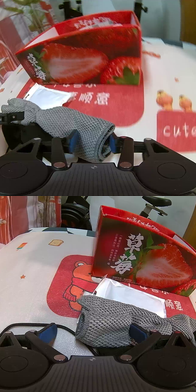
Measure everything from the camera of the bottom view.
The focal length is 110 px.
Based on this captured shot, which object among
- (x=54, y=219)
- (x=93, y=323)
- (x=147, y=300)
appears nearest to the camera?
(x=93, y=323)

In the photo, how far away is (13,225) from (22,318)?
37.9cm

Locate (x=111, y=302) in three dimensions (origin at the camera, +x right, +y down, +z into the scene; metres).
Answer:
(0.016, 0.010, 0.136)

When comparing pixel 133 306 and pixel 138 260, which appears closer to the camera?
pixel 133 306

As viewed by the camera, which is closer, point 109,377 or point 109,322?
point 109,377

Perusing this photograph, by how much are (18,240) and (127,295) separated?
0.40 m

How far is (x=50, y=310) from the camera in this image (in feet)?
0.54

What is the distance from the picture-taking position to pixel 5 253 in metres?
0.24

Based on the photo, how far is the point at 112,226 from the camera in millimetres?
149

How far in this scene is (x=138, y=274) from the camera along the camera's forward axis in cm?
22.0

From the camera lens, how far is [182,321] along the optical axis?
0.13 m

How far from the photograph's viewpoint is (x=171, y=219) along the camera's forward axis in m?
0.66

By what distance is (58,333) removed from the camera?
0.475 ft

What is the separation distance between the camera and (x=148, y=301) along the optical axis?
189mm

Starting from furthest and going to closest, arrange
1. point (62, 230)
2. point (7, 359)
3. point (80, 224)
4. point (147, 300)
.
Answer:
point (80, 224) > point (62, 230) > point (147, 300) > point (7, 359)

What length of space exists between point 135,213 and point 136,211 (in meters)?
0.03

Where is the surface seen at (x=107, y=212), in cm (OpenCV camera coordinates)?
(3.4, -26.5, 29.6)

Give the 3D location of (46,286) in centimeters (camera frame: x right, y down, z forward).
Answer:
(-9.4, -1.5, 19.4)

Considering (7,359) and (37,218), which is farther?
(37,218)

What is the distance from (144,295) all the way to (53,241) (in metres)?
0.31

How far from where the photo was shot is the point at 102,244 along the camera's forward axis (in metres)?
0.17

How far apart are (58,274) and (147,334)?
0.644 feet

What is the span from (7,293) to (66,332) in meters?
0.14
